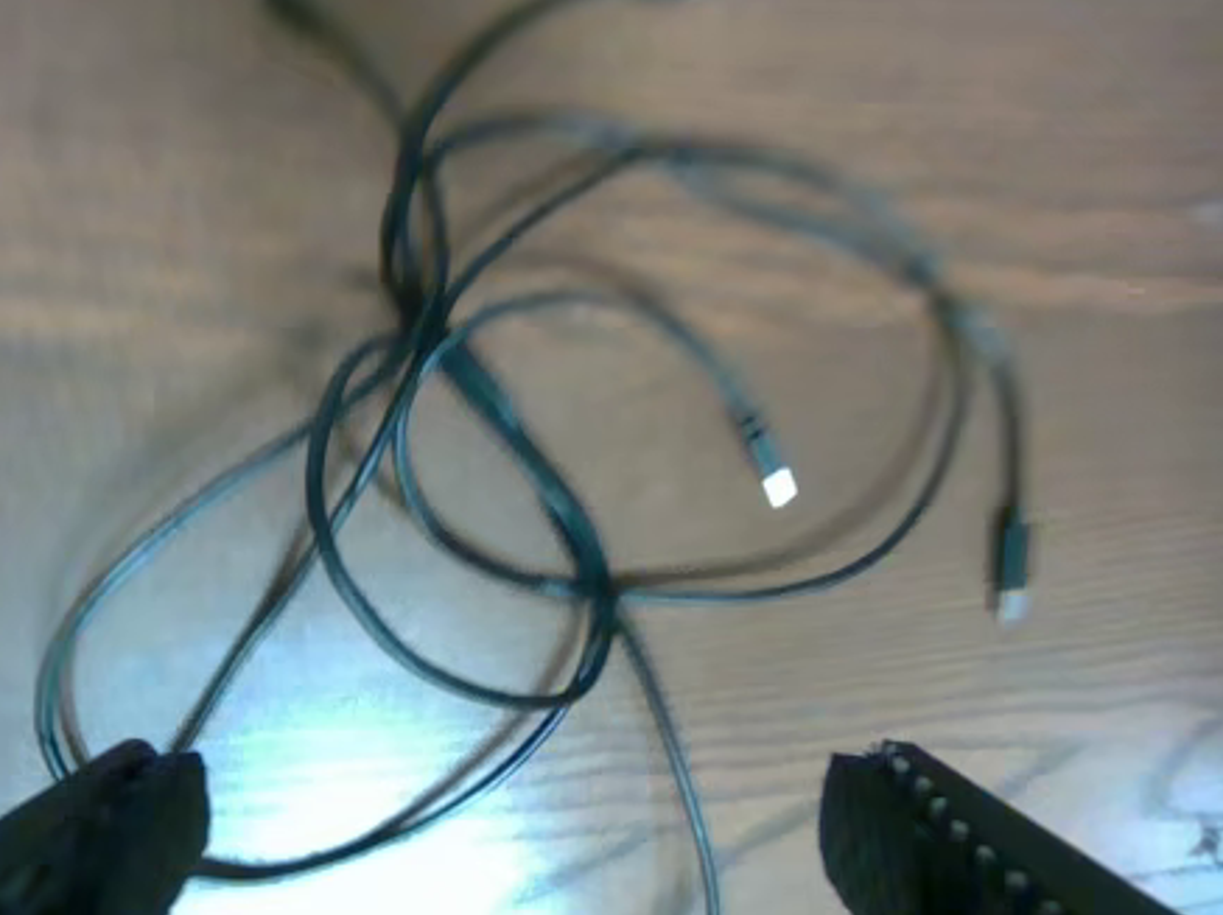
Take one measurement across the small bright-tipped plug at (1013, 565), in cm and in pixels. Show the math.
Physical size ≈ 4.9 cm
Edge pixels: (1013, 505), (1013, 622)
Apparent size = 622 - 505 = 117 px
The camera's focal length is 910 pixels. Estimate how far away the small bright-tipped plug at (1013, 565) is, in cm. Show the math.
Distance from the camera = focal length × physical size / apparent size = 910 × 4.9 / 117 = 38.1 cm
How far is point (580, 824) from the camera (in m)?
0.33
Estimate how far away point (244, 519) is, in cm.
29.3
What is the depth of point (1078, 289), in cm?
37.7
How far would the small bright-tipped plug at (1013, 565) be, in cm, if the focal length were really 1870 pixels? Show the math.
Distance from the camera = focal length × physical size / apparent size = 1870 × 4.9 / 117 = 78.3 cm
